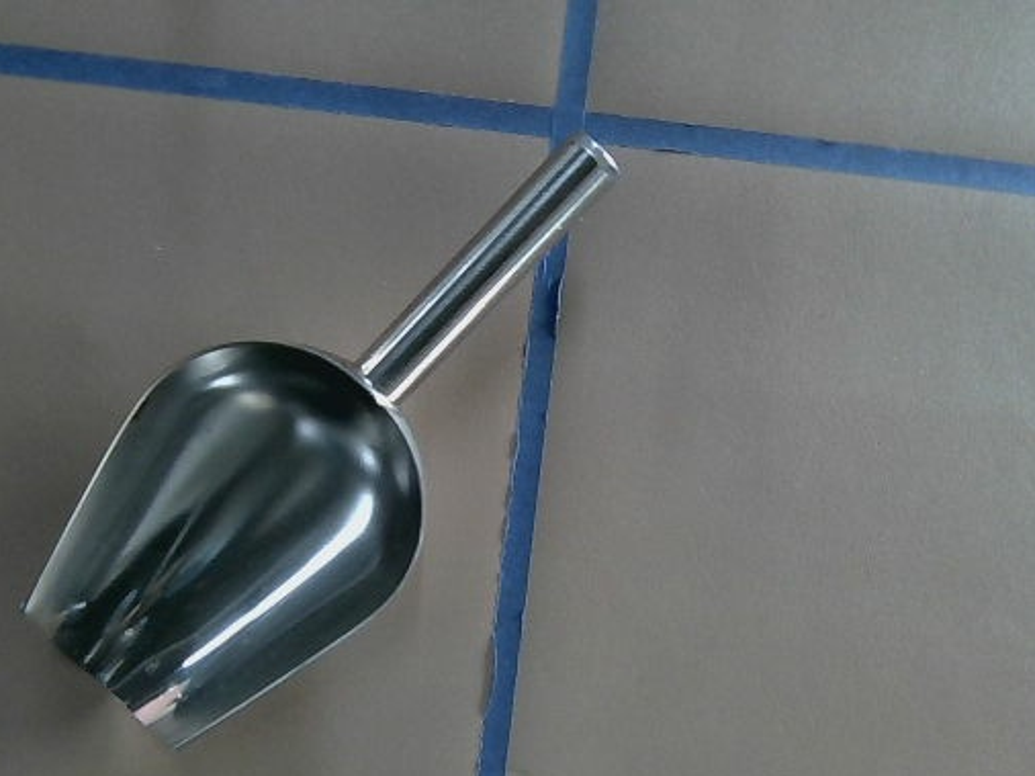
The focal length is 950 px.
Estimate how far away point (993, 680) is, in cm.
34.1
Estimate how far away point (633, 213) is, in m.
0.32
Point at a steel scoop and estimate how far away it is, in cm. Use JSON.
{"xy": [232, 543], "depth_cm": 30.0}
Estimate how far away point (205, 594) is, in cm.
30.5
